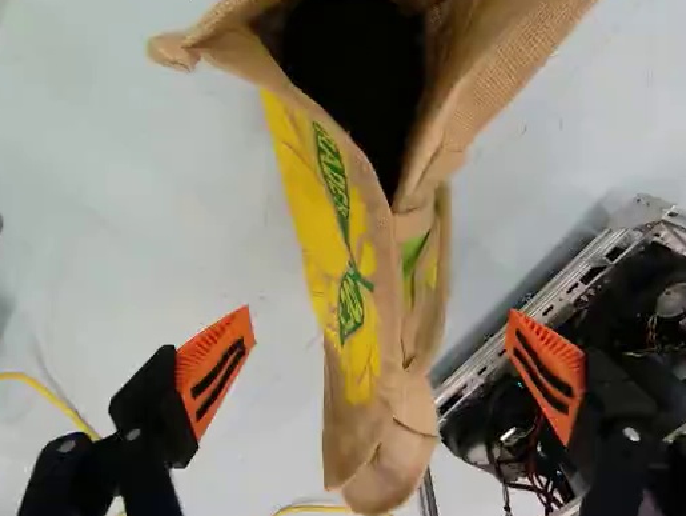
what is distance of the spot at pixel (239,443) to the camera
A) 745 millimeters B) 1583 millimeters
A

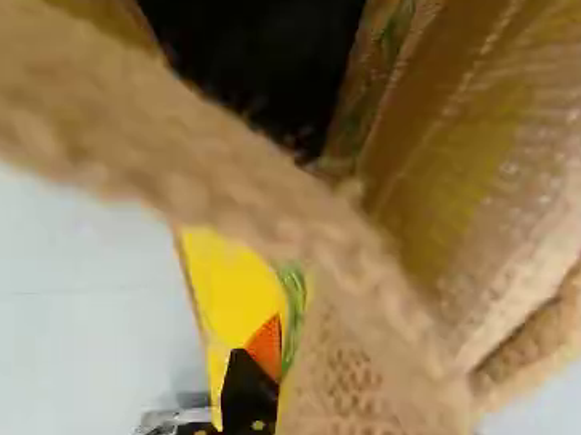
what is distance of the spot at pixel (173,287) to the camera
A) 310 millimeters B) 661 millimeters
B

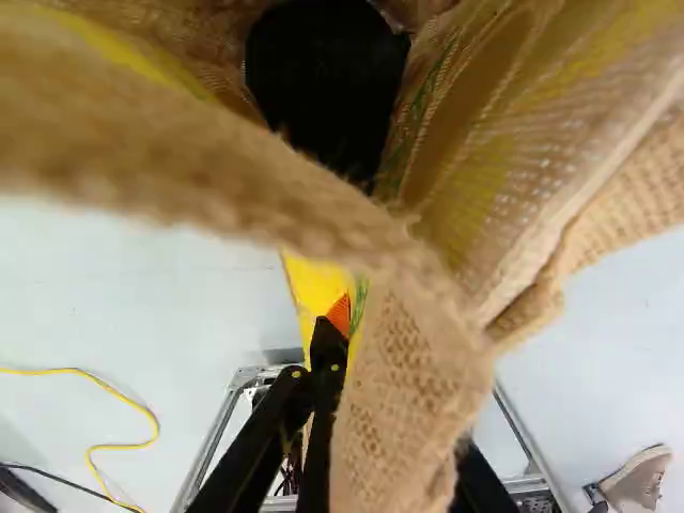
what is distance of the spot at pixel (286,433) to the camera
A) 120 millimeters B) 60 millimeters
A

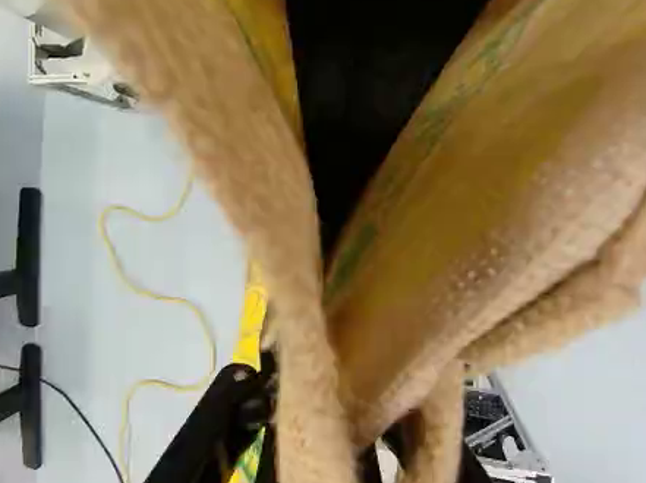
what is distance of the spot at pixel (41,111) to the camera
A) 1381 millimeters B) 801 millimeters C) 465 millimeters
A

